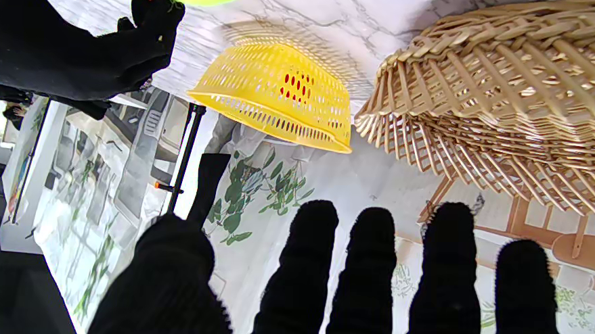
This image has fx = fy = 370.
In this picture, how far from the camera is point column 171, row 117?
Its depth is about 1518 millimeters.

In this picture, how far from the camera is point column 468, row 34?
Its depth is about 177 millimeters.

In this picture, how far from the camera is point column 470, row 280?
Its depth is about 109 millimeters.

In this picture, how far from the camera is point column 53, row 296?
Its depth is about 4282 millimeters.

